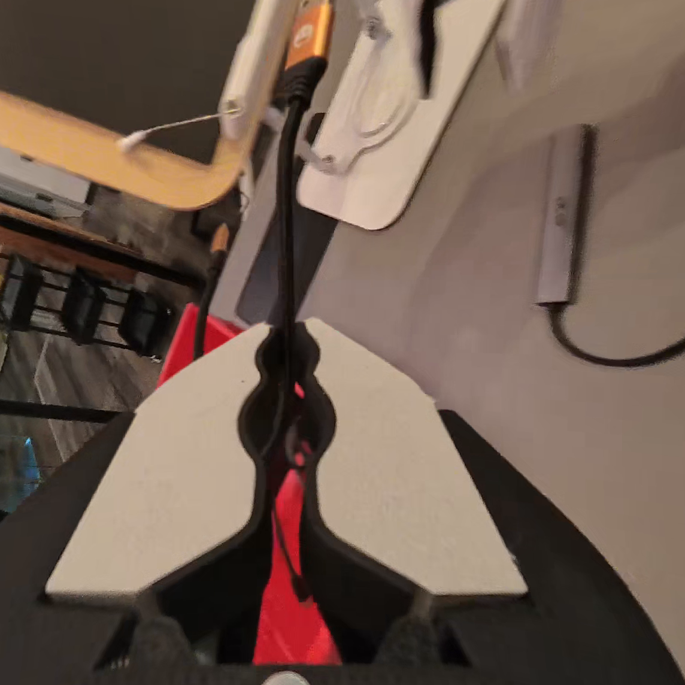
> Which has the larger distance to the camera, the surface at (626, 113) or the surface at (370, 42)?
The surface at (370, 42)
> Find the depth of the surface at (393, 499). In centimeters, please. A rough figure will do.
About 8 centimeters
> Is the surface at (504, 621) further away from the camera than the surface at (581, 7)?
Nope
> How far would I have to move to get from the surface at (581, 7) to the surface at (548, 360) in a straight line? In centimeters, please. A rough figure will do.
About 26 centimeters
